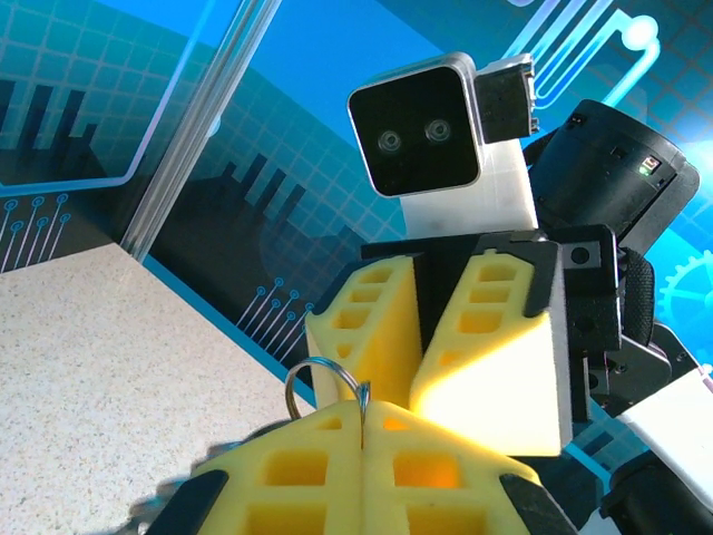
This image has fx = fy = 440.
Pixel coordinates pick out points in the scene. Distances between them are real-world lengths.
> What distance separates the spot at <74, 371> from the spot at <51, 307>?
Looks like 11.8cm.
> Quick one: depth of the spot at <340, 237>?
Roughly 74.3cm from the viewpoint.
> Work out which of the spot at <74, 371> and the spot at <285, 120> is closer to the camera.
The spot at <74, 371> is in front.
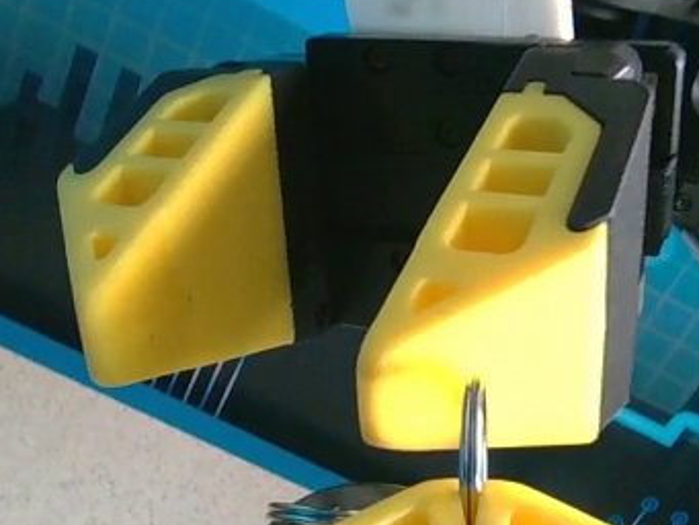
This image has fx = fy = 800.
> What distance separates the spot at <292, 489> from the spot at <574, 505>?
Looks like 29.4cm.
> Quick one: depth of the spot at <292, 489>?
Roughly 81.7cm from the viewpoint.
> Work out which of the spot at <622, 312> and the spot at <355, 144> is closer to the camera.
The spot at <622, 312> is in front.
